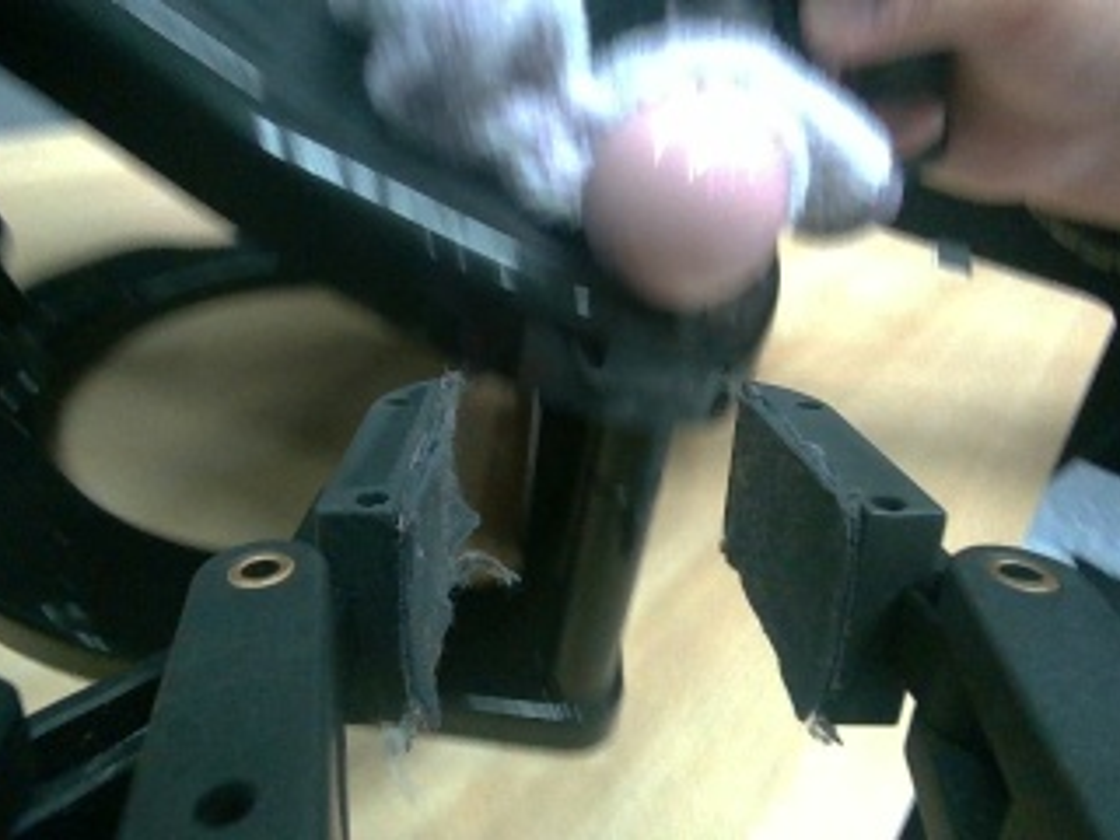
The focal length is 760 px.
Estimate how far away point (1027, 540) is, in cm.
27.0
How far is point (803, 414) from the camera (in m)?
0.093
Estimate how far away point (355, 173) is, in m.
0.110
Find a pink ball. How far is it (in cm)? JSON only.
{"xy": [687, 183], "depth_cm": 10.6}
